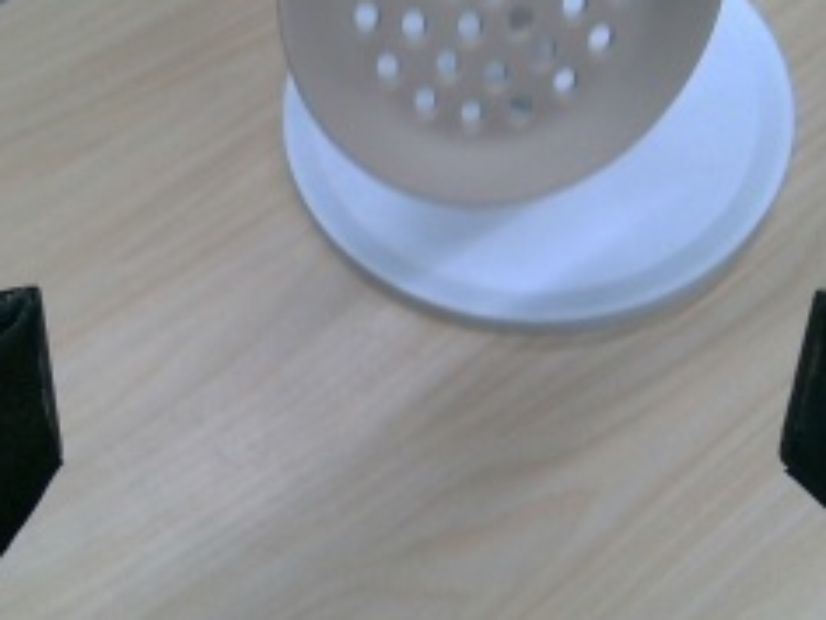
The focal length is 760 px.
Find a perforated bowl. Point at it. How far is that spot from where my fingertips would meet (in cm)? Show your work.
Where the fingertips would meet: at (434, 329), depth ≈ 11.2 cm
Perforated bowl: at (498, 19), depth ≈ 18.9 cm
Ahead = object depth − fingertip depth = 18.9 − 11.2 = 7.7 cm
Right of the fingertips ≈ 2.3 cm
Down from the fingertips ≈ -7.6 cm
Total distance = √(ahead² + right² + down²) = √(7.7² + 2.3² + (-7.6)²) = 11.1 cm
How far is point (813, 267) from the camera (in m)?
0.288
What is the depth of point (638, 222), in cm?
29.2
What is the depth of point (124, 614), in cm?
26.5
